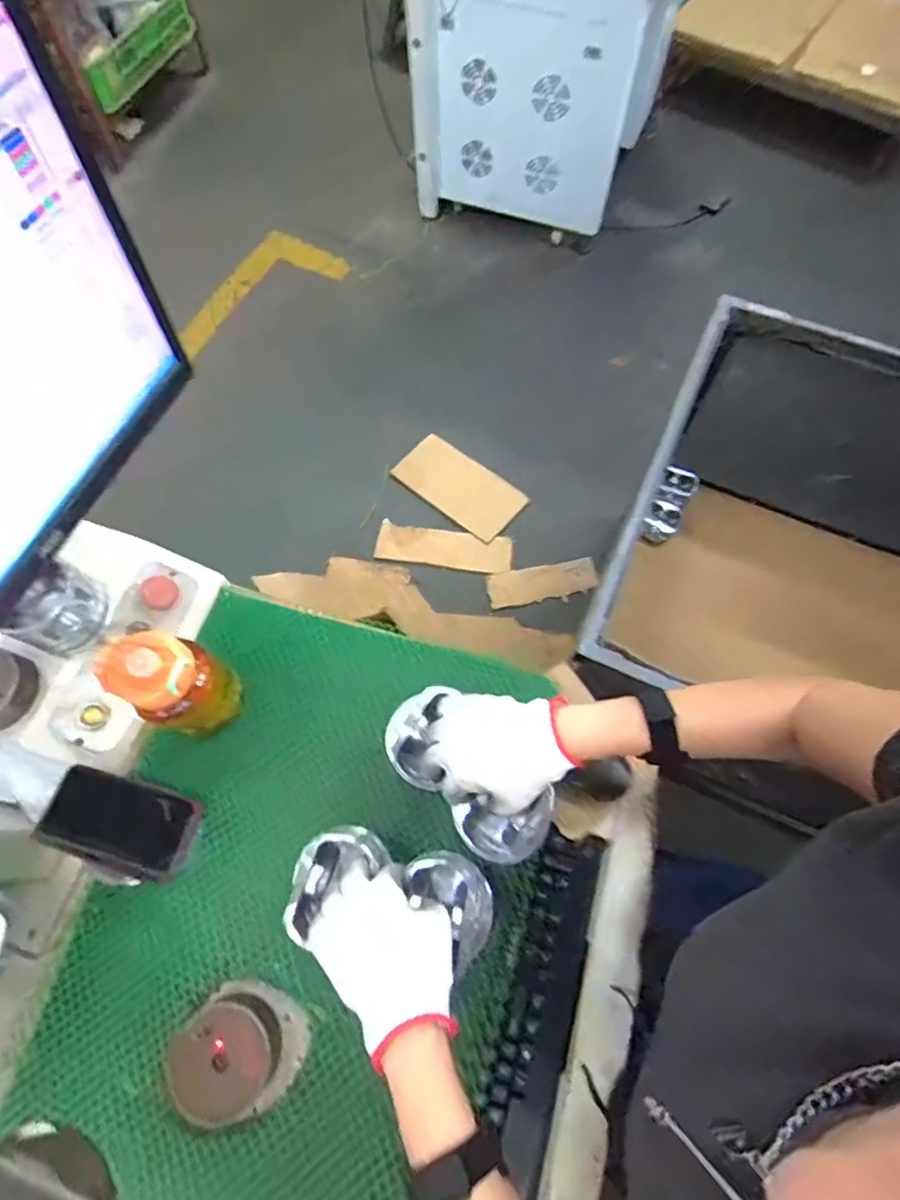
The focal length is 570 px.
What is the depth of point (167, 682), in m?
0.550
